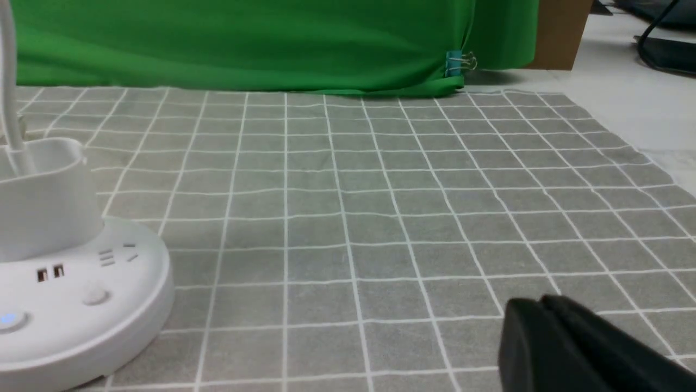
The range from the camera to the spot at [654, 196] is 47.0 cm.
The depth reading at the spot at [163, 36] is 60.1 cm.
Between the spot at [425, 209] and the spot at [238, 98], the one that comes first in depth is the spot at [425, 209].
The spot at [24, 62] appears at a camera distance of 60.7 cm.
